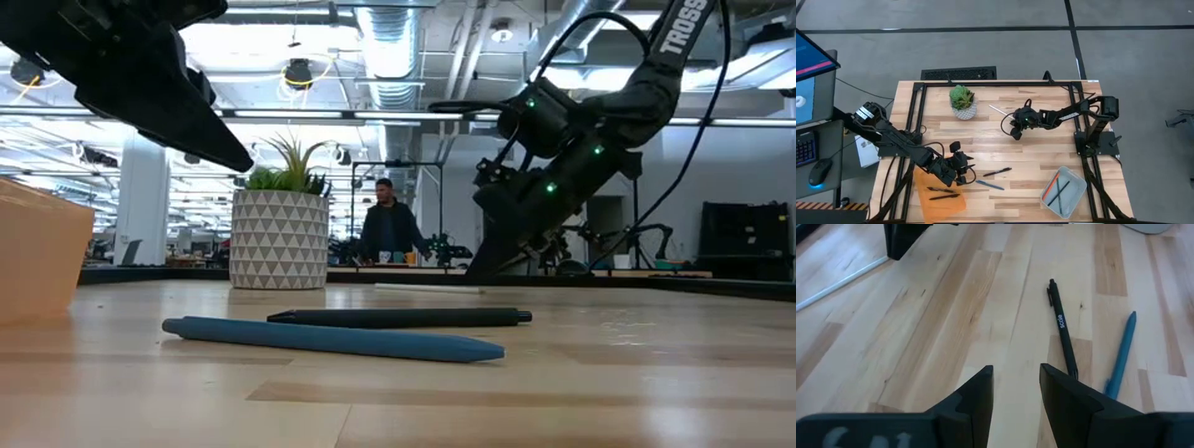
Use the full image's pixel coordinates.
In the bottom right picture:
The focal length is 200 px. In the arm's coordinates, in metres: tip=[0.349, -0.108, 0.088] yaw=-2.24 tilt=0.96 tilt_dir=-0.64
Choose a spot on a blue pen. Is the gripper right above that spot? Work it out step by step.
Blue pen: pixel (1122, 354)
Spot straight below the gripper: (1012, 418)
Error right in the image ≈ 0.116 m
Error up in the image ≈ 0.058 m
Image right, in the arm's axes = (cos(yaw), sin(yaw)) = (cos(-2.24), sin(-2.24)) = (-0.620, -0.784)
Image up, in the arm's axes = (-sin(yaw), cos(yaw)) = (0.784, -0.620)
Move = error right × image right + error up × image up = 0.116 × (-0.620, -0.784) + 0.058 × (0.784, -0.620) = (-0.026, -0.127) m
New position = tip + move = (0.349, -0.108) + (-0.026, -0.127) = (0.323, -0.235) m
Distance to move = √((-0.026)² + (-0.127)²) = 0.130 m
Lined up (within 0.02 m)? 0.130 ≥ 0.02, so no
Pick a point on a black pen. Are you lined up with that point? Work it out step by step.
Black pen: pixel (1061, 329)
Spot straight below the gripper: (1012, 418)
Error right in the image ≈ 0.060 m
Error up in the image ≈ 0.093 m
Image right, in the arm's axes = (cos(yaw), sin(yaw)) = (cos(-2.24), sin(-2.24)) = (-0.620, -0.784)
Image up, in the arm's axes = (-sin(yaw), cos(yaw)) = (0.784, -0.620)
Move = error right × image right + error up × image up = 0.060 × (-0.620, -0.784) + 0.093 × (0.784, -0.620) = (0.036, -0.105) m
New position = tip + move = (0.349, -0.108) + (0.036, -0.105) = (0.385, -0.213) m
Distance to move = √(0.036² + (-0.105)²) = 0.111 m
Lined up (within 0.02 m)? 0.111 ≥ 0.02, so no
